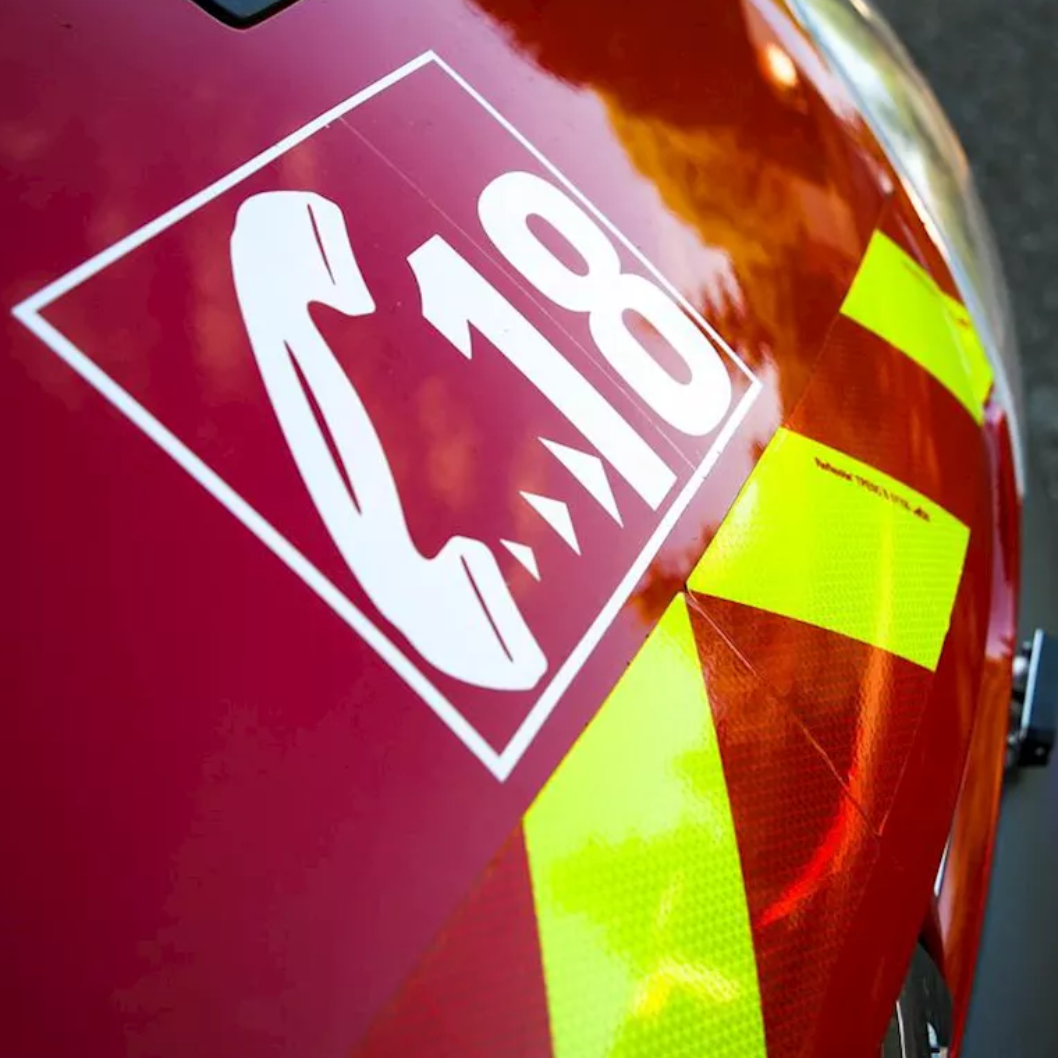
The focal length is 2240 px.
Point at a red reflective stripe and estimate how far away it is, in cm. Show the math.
Position in the image: (895, 421)
Edges: (819, 357), (984, 497)
Apparent size = √((984 − 819)² + (497 − 357)²) = 216 px
Real size ≈ 11.8 cm
Depth = focal length × real size / apparent size = 2240 × 11.8 / 216 = 122.4 cm
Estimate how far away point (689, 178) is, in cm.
118.9
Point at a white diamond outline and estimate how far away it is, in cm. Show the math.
Position in the image: (298, 557)
Edges: (149, 220), (609, 621)
Apparent size = √((609 − 149)² + (621 − 220)²) = 610 px
Real size ≈ 26.1 cm
Depth = focal length × real size / apparent size = 2240 × 26.1 / 610 = 95.8 cm
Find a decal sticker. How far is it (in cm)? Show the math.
Position in the image: (416, 390)
Edges: (191, 198), (635, 582)
Apparent size = √((635 − 191)² + (582 − 198)²) = 587 px
Real size ≈ 26.9 cm
Depth = focal length × real size / apparent size = 2240 × 26.9 / 587 = 102.7 cm
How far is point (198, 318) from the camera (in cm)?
99.2
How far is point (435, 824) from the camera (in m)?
0.939
